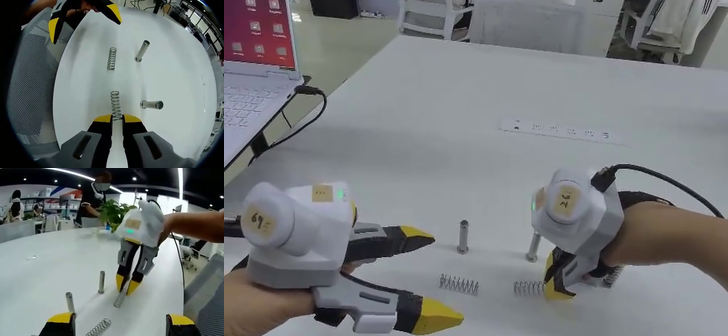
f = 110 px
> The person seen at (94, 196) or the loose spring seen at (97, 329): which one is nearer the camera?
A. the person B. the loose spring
B
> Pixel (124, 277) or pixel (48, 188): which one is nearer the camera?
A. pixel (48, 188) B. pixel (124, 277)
B
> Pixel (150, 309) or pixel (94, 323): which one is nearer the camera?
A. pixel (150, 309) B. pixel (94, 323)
B
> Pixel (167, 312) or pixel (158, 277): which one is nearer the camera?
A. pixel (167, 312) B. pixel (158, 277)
A
